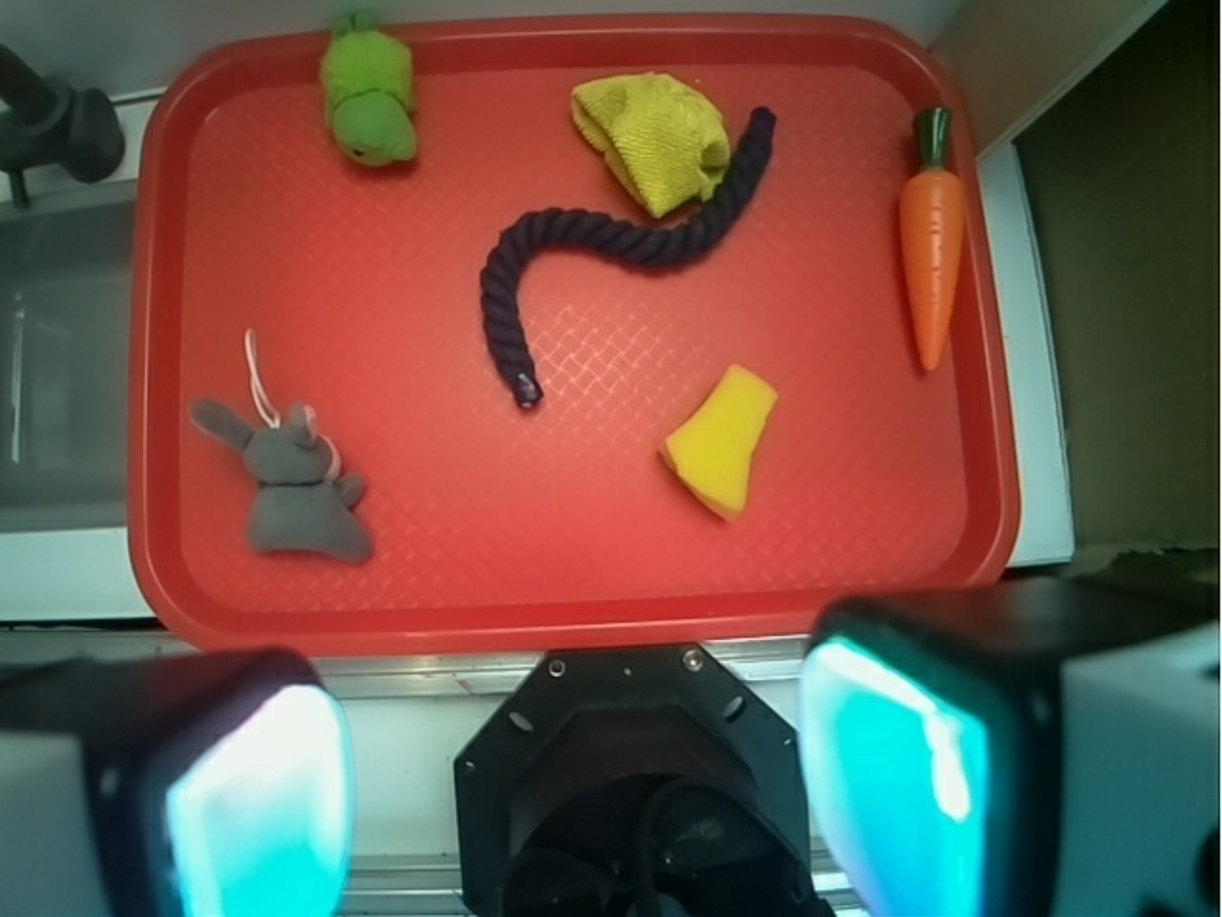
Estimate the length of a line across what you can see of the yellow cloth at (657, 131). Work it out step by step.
Real size ≈ 7.1 cm
Endpoints: (612, 76), (711, 198)
Apparent size = √((711 - 612)² + (198 - 76)²) = 157 px
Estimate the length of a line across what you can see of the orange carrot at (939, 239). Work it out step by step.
Real size ≈ 2.9 cm
Endpoints: (902, 239), (963, 239)
Apparent size = 963 - 902 = 61 px
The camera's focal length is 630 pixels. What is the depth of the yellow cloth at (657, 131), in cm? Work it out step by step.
Distance = focal length · real size / apparent size = 630 · 7.1 / 157 = 28.5 cm
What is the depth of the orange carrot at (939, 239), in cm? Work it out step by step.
Distance = focal length · real size / apparent size = 630 · 2.9 / 61 = 30.0 cm
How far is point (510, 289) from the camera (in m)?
0.290
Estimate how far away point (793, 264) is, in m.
0.310
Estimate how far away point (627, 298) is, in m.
0.307
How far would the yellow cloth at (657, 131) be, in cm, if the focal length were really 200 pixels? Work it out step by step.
Distance = focal length · real size / apparent size = 200 · 7.1 / 157 = 9.0 cm
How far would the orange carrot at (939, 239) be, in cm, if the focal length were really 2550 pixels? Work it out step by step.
Distance = focal length · real size / apparent size = 2550 · 2.9 / 61 = 121.2 cm
